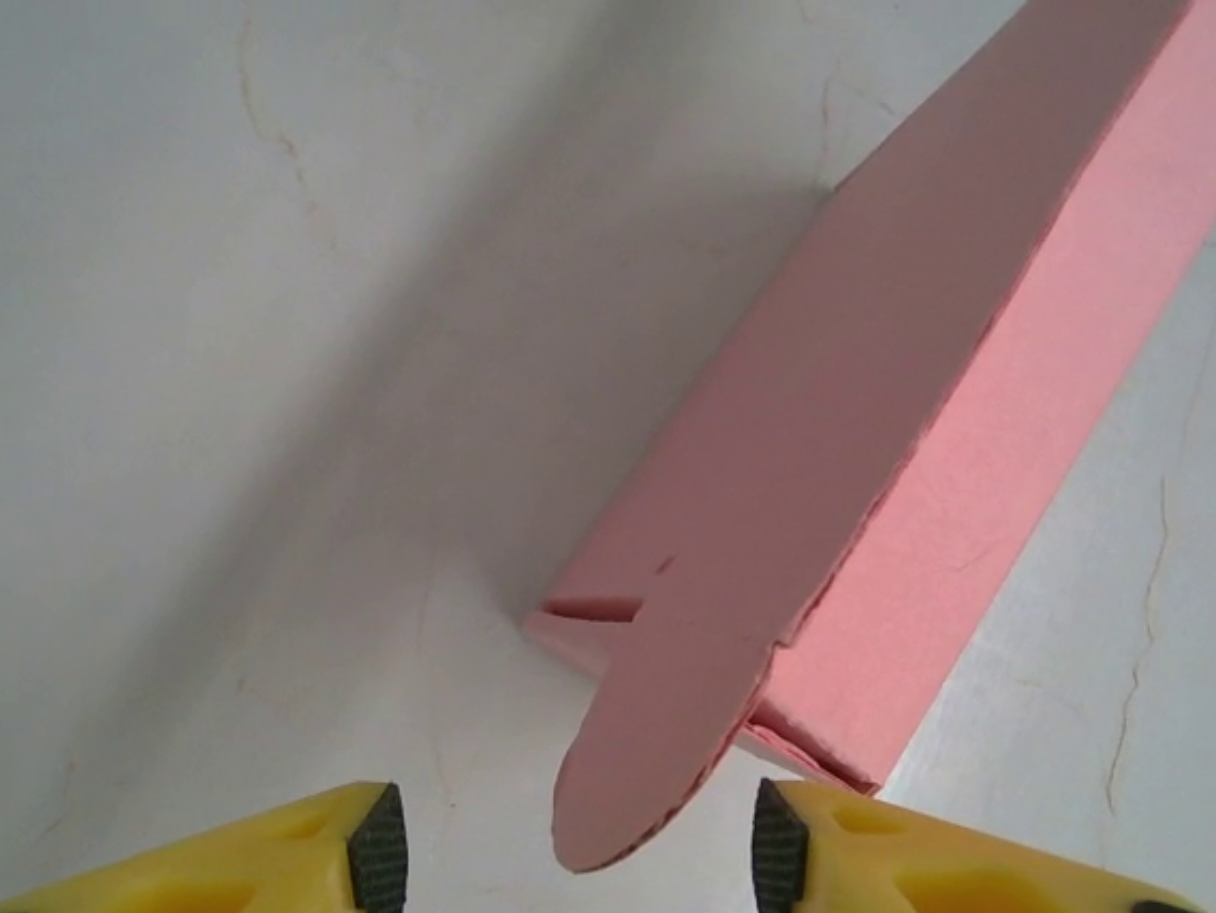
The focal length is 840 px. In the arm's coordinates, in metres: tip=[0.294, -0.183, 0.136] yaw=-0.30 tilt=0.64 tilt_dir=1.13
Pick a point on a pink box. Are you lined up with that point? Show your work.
Pink box: at (791, 571)
Where the gripper would land if it went straight down: (576, 816)
Offset right in the picture ≈ 0.025 m
Offset up in the picture ≈ 0.029 m
Picture right, in the arm's axes = (cos(yaw), sin(yaw)) = (cos(-0.30), sin(-0.30)) = (0.955, -0.296)
Picture up, in the arm's axes = (-sin(yaw), cos(yaw)) = (0.296, 0.955)
Move = offset right * picture right + offset up * picture up = 0.025 * (0.955, -0.296) + 0.029 * (0.296, 0.955) = (0.032, 0.020) m
New position = tip + move = (0.294, -0.183) + (0.032, 0.020) = (0.326, -0.163) m
Distance to move = sqrt(0.032^2 + 0.020^2) = 0.038 m
Lined up (within 0.02 m)? 0.038 >= 0.02, so no
